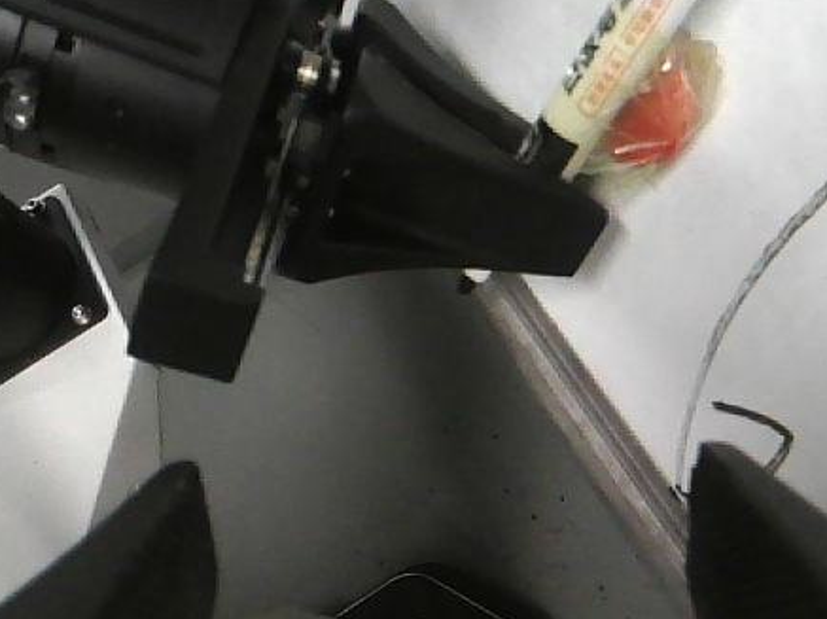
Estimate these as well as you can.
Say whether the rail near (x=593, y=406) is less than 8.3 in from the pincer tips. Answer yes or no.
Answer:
yes
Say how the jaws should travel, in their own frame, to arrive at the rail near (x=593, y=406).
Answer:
1.6 in to the right, then 2.1 in down, then 4.9 in forward
